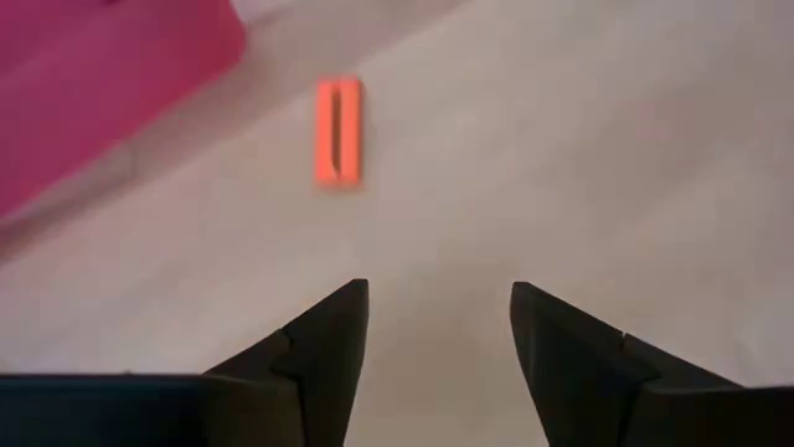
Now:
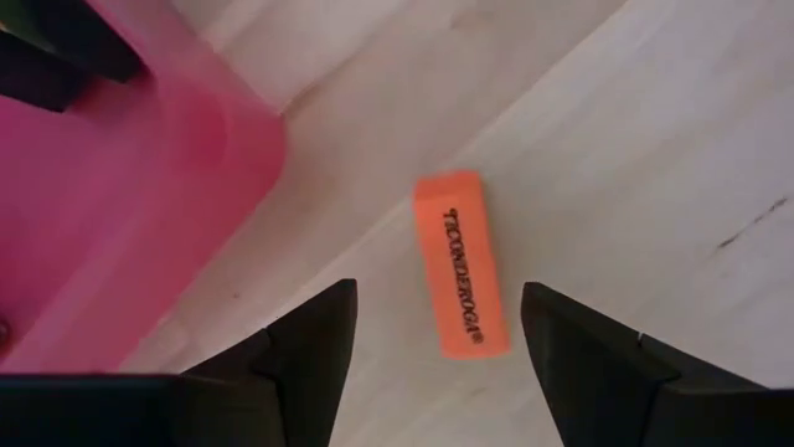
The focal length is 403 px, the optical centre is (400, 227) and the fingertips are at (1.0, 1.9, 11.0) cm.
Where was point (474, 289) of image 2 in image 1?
[342, 140]
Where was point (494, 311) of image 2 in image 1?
[353, 156]
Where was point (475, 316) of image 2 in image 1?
[340, 156]
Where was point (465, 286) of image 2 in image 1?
[337, 137]
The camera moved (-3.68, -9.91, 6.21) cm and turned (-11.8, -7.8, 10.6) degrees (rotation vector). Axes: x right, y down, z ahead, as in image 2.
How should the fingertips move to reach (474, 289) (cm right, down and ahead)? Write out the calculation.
Match in image 1: (342, 140)
Lens distortion: small
Without the rotation = (342, 140) rotated by (11.8, 7.8, -10.6) degrees = (371, 58)
Disparity in y = 58 − 289 = -231 px
Pixels from centre = 58 − 227 = -169 px
Depth = (focal length × move down − pixels from centre × move ahead) ÷ disparity = (403 × (-9.91) − (-169) × 6.21) ÷ (-231) = (-3993.73 − (-1049.49)) ÷ (-231) = -2944.24 ÷ (-231) = 12.7 cm
Right of the camera = (x − centre x) × depth ÷ focal length = (474 − 400) × 12.7 ÷ 403 = 2.3 cm
Down from the camera = (y − centre y) × depth ÷ focal length = (289 − 227) × 12.7 ÷ 403 = 2.0 cm
Offset = (right, down, depth) − fingertips = (2.3, 2.0, 12.7) − (1.0, 1.9, 11.0) = (1.3, 0.1, 1.7) cm
Between the fingers? no
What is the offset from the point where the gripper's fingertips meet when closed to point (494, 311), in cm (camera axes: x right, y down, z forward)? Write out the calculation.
Match in image 1: (353, 156)
Lens distortion: small
Without the rotation = (353, 156) rotated by (11.8, 7.8, -10.6) degrees = (386, 73)
Disparity in y = 73 − 311 = -238 px
Pixels from centre = 73 − 227 = -154 px
Depth = (focal length × move down − pixels from centre × move ahead) ÷ disparity = (403 × (-9.91) − (-154) × 6.21) ÷ (-238) = (-3993.73 − (-956.34)) ÷ (-238) = -3037.39 ÷ (-238) = 12.8 cm
Right of the camera = (x − centre x) × depth ÷ focal length = (494 − 400) × 12.8 ÷ 403 = 3.0 cm
Down from the camera = (y − centre y) × depth ÷ focal length = (311 − 227) × 12.8 ÷ 403 = 2.7 cm
Offset = (right, down, depth) − fingertips = (3.0, 2.7, 12.8) − (1.0, 1.9, 11.0) = (2.0, 0.8, 1.8) cm
Between the fingers? maybe
